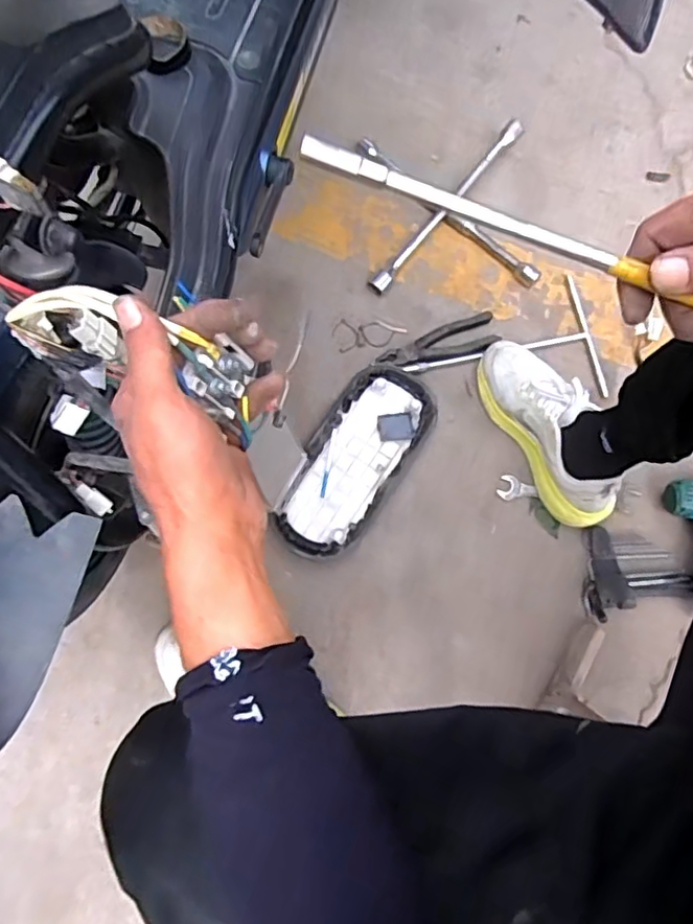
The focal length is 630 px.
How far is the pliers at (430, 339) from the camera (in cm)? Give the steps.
Edges: (375, 359), (490, 322)
True size across the view ≈ 17.2 cm
Size in the image = sqrt((490 - 375)^2 + (359 - 322)^2) = 121 px
Distance = focal length * true size / size in the image = 630 * 17.2 / 121 = 89.6 cm
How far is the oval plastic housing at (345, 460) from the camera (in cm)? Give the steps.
Edges: (412, 375), (295, 551)
True size across the view ≈ 29.0 cm
Size in the image = sqrt((412 - 295)^2 + (551 - 375)^2) = 211 px
Distance = focal length * true size / size in the image = 630 * 29.0 / 211 = 86.6 cm
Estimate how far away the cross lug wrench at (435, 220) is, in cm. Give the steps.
Edges: (368, 287), (535, 268)
True size across the view ≈ 25.0 cm
Size in the image = sqrt((535 - 368)^2 + (287 - 268)^2) = 168 px
Distance = focal length * true size / size in the image = 630 * 25.0 / 168 = 93.8 cm
